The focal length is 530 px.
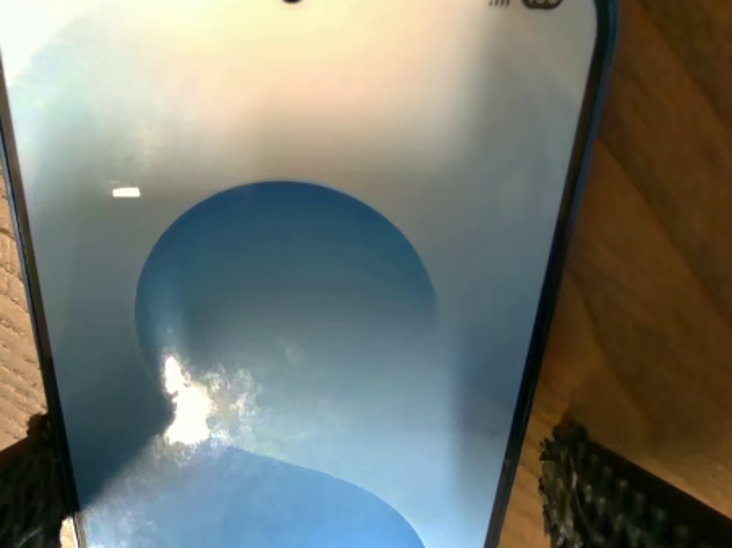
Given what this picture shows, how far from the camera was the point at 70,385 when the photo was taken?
7.7 centimetres

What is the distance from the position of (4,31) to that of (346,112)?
1.69 inches

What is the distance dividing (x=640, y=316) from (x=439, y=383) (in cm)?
3.4

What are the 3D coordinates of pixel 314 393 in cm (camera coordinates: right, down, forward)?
(-0.8, 1.8, 7.9)

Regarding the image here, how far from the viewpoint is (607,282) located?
8.5 centimetres

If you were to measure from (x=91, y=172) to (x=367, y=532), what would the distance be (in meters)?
0.072

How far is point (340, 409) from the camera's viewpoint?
3.16 inches

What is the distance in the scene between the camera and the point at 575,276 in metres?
0.084

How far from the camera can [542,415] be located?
0.094 m

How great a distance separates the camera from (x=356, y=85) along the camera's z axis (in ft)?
0.210

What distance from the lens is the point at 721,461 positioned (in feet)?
0.328

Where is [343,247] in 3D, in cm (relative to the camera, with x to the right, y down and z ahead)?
(-0.3, -0.4, 7.1)

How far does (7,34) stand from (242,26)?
1.15 inches

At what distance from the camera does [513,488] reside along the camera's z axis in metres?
0.099

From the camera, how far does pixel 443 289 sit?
76mm

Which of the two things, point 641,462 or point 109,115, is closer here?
point 109,115

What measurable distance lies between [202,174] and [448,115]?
0.032 metres

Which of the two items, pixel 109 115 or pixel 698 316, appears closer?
pixel 109 115

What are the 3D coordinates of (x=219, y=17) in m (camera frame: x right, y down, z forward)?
(-0.017, -0.030, 0.060)

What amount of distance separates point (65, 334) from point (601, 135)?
0.082 meters

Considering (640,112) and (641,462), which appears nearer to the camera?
(640,112)
